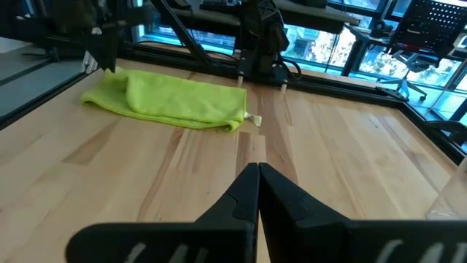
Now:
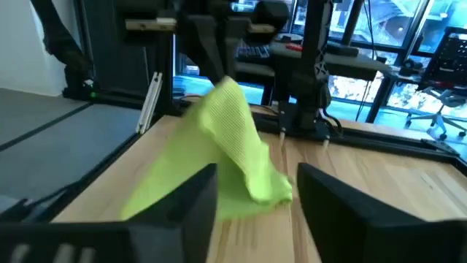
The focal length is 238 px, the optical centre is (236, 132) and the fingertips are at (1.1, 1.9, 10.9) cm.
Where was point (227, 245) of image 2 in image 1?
[167, 170]
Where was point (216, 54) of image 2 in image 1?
out of view
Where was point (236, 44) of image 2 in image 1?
out of view
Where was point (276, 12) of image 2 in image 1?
out of view
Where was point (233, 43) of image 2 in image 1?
out of view
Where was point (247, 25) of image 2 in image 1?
out of view
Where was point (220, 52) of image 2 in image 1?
out of view
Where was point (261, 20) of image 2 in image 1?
out of view
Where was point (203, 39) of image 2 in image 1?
out of view
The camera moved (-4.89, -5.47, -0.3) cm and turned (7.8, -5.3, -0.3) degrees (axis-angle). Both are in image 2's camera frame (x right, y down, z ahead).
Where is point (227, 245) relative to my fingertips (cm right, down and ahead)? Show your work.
In image 1: (167, 170)
Lens distortion: small
With the camera's turn undone = (167, 170) rotated by (-7.8, 5.3, 0.3) degrees = (188, 203)
Parallax in y = 203 - 245 = -42 px
Pixels from centre = 203 - 132 = 71 px
Depth = (focal length * move down - pixels from centre * move ahead) / parallax = (238 * (-5.47) - 71 * (-0.3)) / (-42) = (-1301.86 - (-21.3)) / (-42) = -1280.56 / (-42) = 30.5 cm
Right of the camera = (x - centre x) * depth / focal length = (227 - 236) * 30.5 / 238 = -1.2 cm
Down from the camera = (y - centre y) * depth / focal length = (245 - 132) * 30.5 / 238 = 14.5 cm
From the fingertips = (right, down, depth) - fingertips = (-1.2, 14.5, 30.5) - (1.1, 1.9, 10.9) = (-2.3, 12.6, 19.6) cm
If I closed now, would that point be between the fingertips? no
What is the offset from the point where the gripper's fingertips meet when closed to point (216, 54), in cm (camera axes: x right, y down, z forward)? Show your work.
In image 1: out of view, so can't triangulate
Depth: about 23.5 cm
Right of the camera = (x - centre x) * depth / focal length = (216 - 236) * 23.5 / 238 = -2.0 cm
Down from the camera = (y - centre y) * depth / focal length = (54 - 132) * 23.5 / 238 = -7.7 cm
From the fingertips = (right, down, depth) - fingertips = (-2.0, -7.7, 23.5) - (1.1, 1.9, 10.9) = (-3.1, -9.6, 12.6) cm
If I closed now, would that point be between the fingertips? no
